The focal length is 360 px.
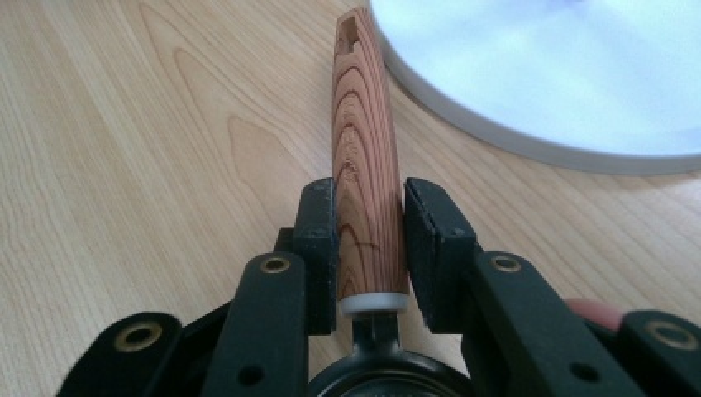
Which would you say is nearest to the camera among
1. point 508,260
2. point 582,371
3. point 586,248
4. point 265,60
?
point 582,371

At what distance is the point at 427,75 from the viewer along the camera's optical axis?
153 millimetres

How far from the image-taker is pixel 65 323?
0.121 meters

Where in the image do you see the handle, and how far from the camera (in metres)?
[364, 149], 0.099 metres

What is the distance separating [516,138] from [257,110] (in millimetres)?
111

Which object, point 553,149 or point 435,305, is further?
point 553,149

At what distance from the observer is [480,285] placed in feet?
0.222

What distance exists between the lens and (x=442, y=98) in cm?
15.0

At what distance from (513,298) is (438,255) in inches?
0.66

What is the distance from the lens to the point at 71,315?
0.122 metres

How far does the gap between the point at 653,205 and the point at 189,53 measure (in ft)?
0.706

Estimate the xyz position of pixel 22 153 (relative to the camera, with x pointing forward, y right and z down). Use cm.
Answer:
(15.7, -14.4, -2.0)

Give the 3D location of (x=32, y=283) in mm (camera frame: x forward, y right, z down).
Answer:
(128, -114, 31)

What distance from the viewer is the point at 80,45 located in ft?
0.623

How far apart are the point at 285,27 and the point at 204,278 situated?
135 millimetres

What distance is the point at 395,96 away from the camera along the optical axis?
0.162 m

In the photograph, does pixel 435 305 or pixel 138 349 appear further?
pixel 435 305

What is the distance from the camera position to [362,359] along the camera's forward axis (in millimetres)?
81
